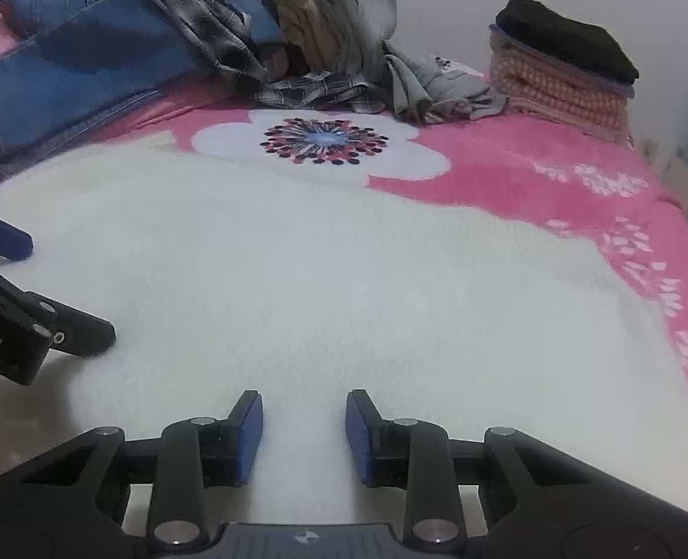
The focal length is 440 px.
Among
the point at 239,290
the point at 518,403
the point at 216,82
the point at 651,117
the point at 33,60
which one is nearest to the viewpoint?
the point at 518,403

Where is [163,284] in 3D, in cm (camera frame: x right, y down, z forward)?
(-8.9, 0.2, 20.8)

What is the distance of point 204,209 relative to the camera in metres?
0.267

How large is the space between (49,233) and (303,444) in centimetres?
21.3

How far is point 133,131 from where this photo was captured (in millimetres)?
438

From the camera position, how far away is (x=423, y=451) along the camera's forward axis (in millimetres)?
82

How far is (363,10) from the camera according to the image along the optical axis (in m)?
0.532

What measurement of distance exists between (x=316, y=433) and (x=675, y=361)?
177 millimetres

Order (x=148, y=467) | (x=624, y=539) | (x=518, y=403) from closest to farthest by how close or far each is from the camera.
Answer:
(x=624, y=539) < (x=148, y=467) < (x=518, y=403)

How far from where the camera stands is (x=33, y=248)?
8.61 inches

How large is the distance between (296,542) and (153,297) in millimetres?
171

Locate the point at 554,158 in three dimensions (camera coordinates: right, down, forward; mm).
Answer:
(245, -141, 462)

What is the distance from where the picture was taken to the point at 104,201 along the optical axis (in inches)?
10.54

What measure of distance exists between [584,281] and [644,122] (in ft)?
5.339

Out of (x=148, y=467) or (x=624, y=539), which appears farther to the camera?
(x=148, y=467)

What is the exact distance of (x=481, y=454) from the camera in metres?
0.086

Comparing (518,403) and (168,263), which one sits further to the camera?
(168,263)

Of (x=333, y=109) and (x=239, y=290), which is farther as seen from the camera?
(x=333, y=109)

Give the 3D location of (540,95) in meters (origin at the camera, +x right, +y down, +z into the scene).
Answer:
(0.313, -0.288, 0.607)

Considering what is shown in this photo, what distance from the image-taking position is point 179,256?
0.743 feet

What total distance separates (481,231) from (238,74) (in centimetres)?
37.1

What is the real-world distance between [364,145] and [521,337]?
299mm

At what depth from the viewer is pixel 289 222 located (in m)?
0.265
